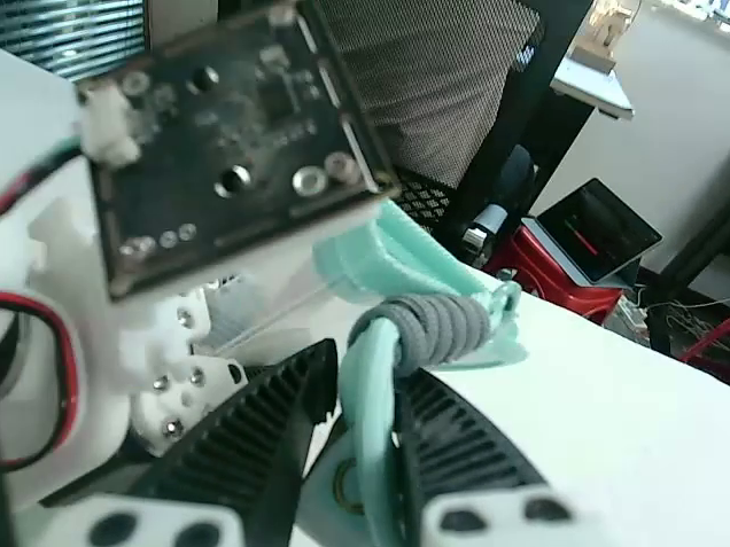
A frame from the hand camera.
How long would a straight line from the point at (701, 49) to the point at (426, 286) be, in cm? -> 213.3 cm
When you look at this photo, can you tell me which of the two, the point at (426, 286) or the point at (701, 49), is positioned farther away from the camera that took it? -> the point at (701, 49)
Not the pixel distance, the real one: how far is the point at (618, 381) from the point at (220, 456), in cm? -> 47.8 cm
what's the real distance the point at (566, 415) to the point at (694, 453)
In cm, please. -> 13.1 cm
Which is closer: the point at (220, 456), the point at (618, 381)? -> the point at (220, 456)
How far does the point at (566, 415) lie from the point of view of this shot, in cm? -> 42.3 cm
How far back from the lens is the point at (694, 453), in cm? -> 44.6 cm
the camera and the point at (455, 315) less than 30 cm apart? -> yes
